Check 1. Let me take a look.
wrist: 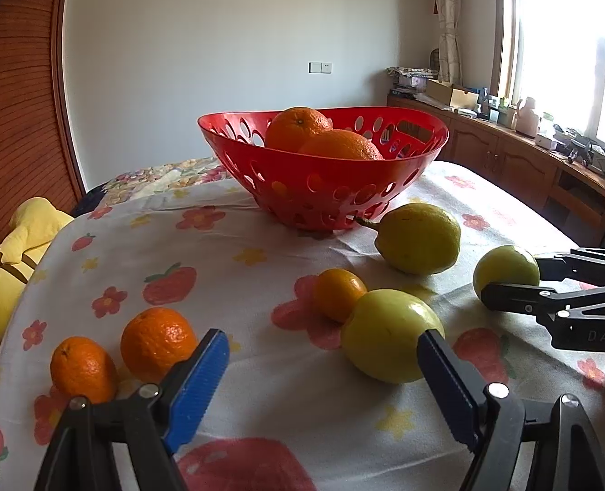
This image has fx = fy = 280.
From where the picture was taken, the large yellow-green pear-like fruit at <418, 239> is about 183 mm away.
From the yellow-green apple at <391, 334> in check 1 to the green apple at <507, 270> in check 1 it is 105 mm.
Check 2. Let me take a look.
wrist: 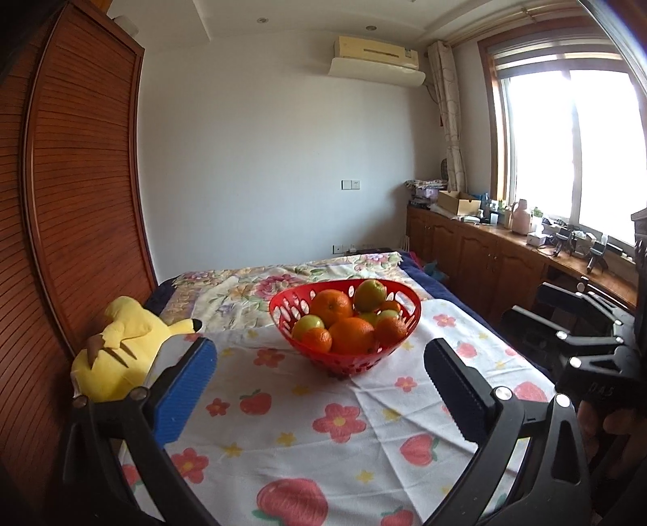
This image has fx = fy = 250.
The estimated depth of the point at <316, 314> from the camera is 410 mm.
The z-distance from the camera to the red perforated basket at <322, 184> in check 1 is 187 mm.
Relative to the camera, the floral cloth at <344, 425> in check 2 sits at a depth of 280 mm.
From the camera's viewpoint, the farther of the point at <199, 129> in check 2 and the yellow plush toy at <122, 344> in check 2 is the point at <199, 129> in check 2.
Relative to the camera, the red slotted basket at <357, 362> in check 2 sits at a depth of 303 mm.
